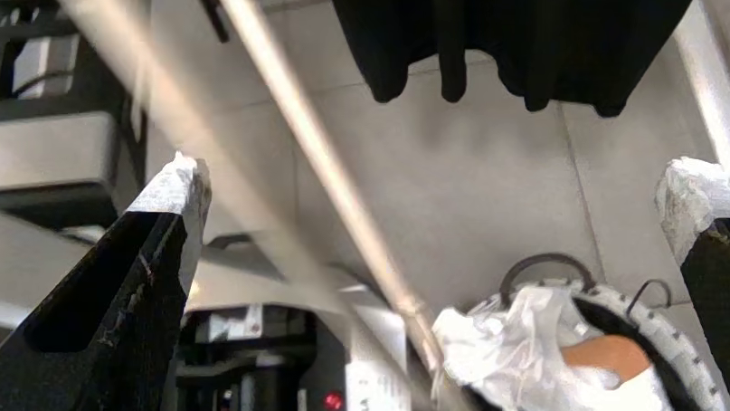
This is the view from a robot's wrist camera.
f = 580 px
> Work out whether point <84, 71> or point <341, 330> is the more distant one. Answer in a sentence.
Point <341, 330> is further.
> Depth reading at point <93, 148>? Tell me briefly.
16.6 inches.
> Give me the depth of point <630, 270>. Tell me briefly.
43.5 inches from the camera.
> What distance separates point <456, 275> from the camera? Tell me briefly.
Close to 46.3 inches.
